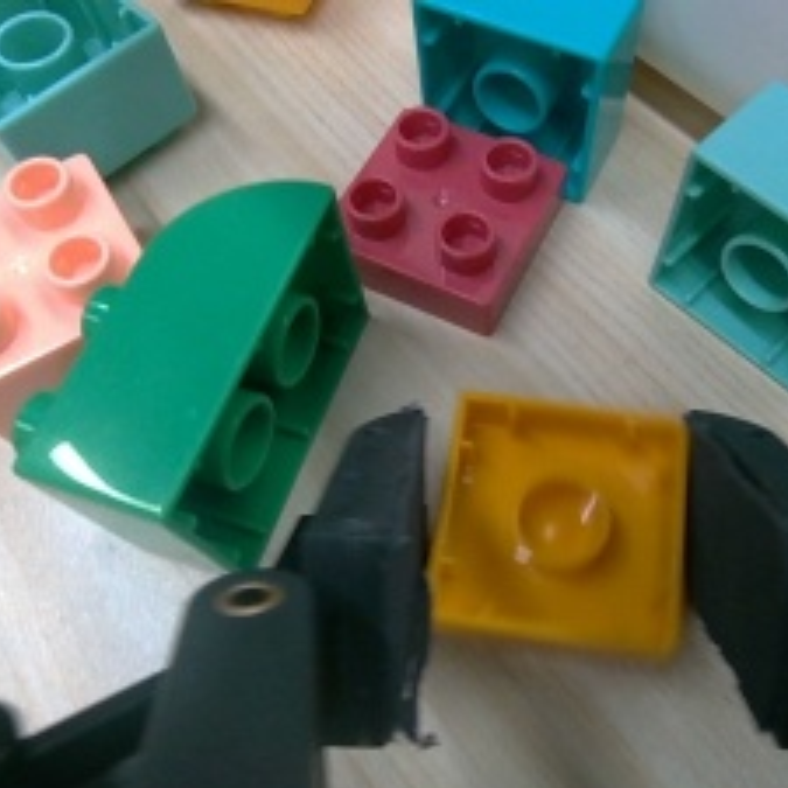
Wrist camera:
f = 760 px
Operator: To give the small red plastic brick at (450, 201) more sideways clearance from the orange brick at (1, 260), which way should the small red plastic brick at (450, 201) be slid in the image, left or right?
Robot: right
Operator: Supposing the image were spun a quarter turn four times, would the small red plastic brick at (450, 201) lie to the right or left of the orange brick at (1, 260)?
Robot: right
